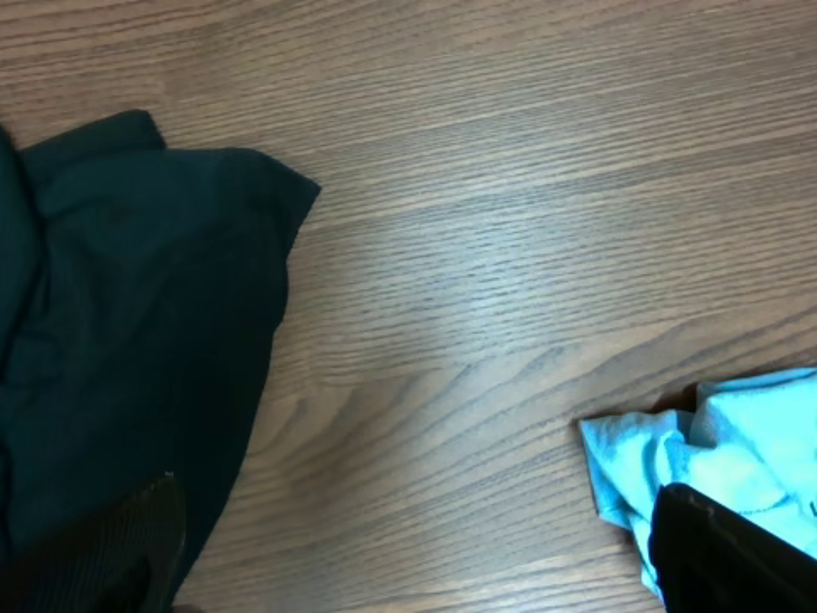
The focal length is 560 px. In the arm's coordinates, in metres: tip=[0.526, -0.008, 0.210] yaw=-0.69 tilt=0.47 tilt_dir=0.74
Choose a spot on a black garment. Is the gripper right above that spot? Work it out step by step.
Black garment: at (80, 261)
Where the gripper would land: (391, 370)
Gap right in the image ≈ -0.160 m
Gap up in the image ≈ 0.057 m
Image right, in the arm's axes = (cos(yaw), sin(yaw)) = (cos(-0.69), sin(-0.69)) = (0.771, -0.637)
Image up, in the arm's axes = (-sin(yaw), cos(yaw)) = (0.637, 0.771)
Move = gap right × image right + gap up × image up = -0.160 × (0.771, -0.637) + 0.057 × (0.637, 0.771) = (-0.087, 0.146) m
Target = tip + move = (0.526, -0.008) + (-0.087, 0.146) = (0.439, 0.138) m
Distance to move = √((-0.087)² + 0.146²) = 0.170 m
Lined up (within 0.02 m)? 0.170 ≥ 0.02, so no
